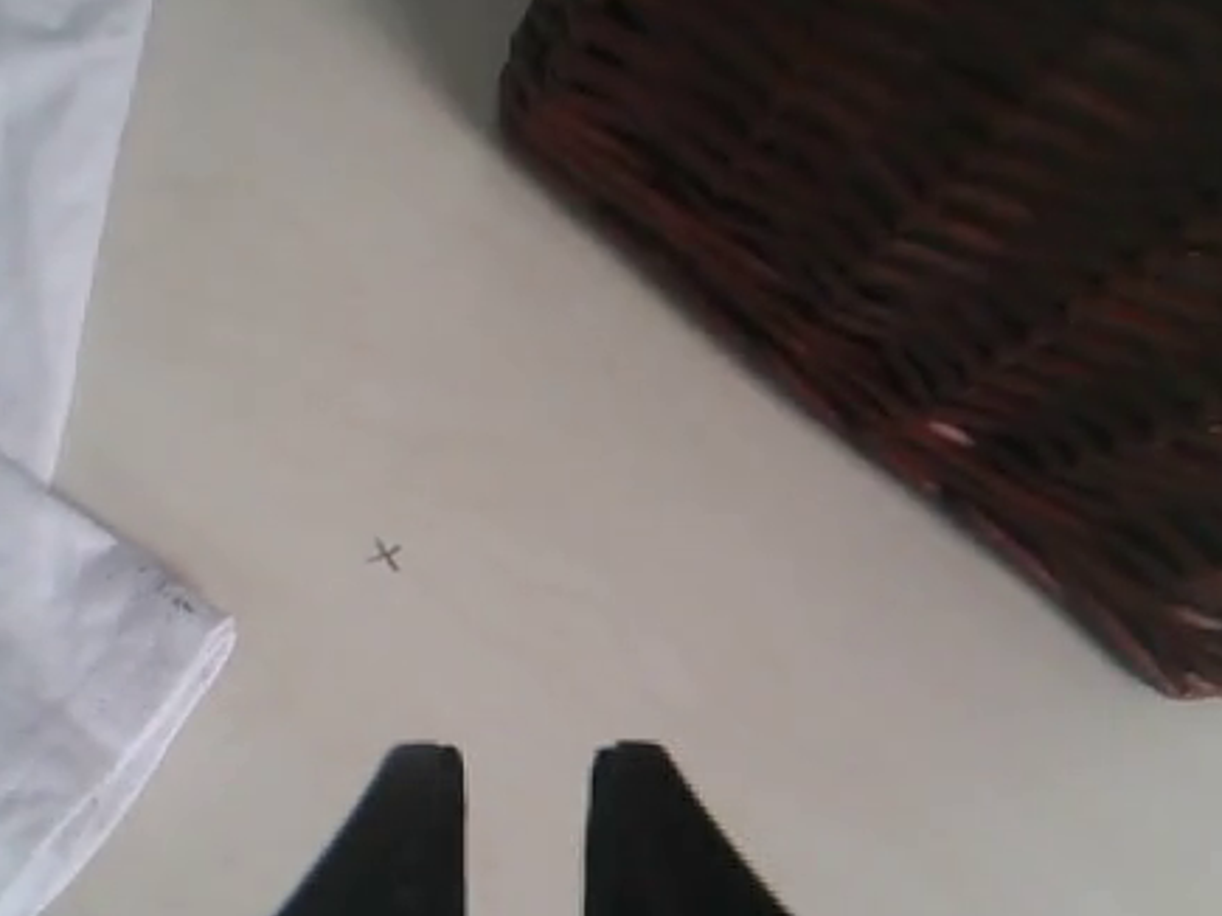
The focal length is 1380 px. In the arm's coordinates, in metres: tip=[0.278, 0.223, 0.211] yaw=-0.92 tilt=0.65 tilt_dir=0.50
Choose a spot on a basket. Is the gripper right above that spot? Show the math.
Basket: pixel (1021, 141)
Going straight down, the gripper lands at: (391, 862)
Error right in the picture ~ 0.109 m
Error up in the picture ~ 0.136 m
Picture right, in the arm's axes = (cos(yaw), sin(yaw)) = (cos(-0.92), sin(-0.92)) = (0.606, -0.796)
Picture up, in the arm's axes = (-sin(yaw), cos(yaw)) = (0.796, 0.606)
Move = error right * picture right + error up * picture up = 0.109 * (0.606, -0.796) + 0.136 * (0.796, 0.606) = (0.174, -0.004) m
Goal = tip + move = (0.278, 0.223) + (0.174, -0.004) = (0.452, 0.219) m
Length of the move = sqrt(0.174**2 + (-0.004)**2) = 0.174 m
Lined up (within 0.02 m)? 0.174 >= 0.02, so no
